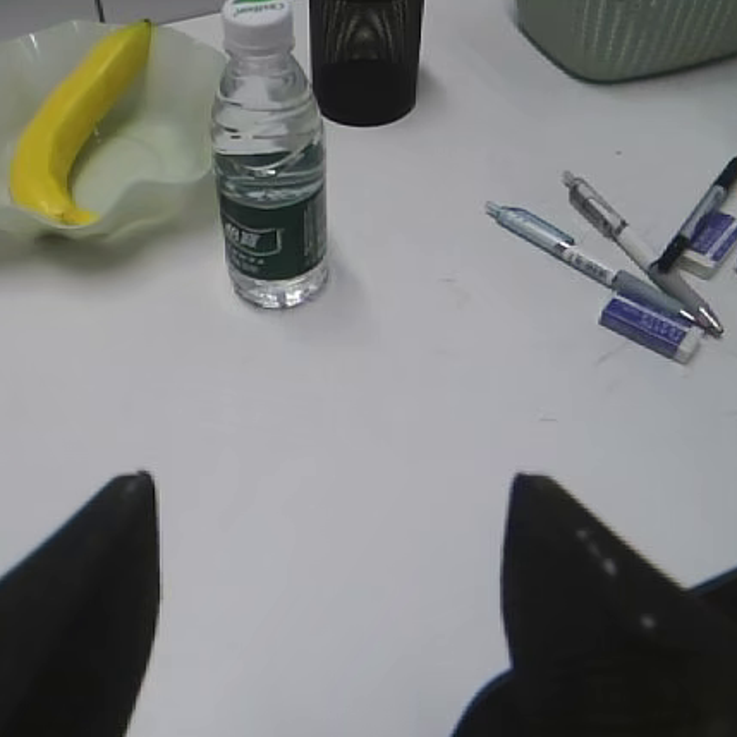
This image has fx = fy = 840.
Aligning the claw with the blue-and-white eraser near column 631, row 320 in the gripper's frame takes 6.6 in to the right and 3.7 in down.
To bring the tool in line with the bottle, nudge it left.
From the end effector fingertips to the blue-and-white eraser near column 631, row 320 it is 14.9 in.
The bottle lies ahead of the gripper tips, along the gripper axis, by 12.0 in.
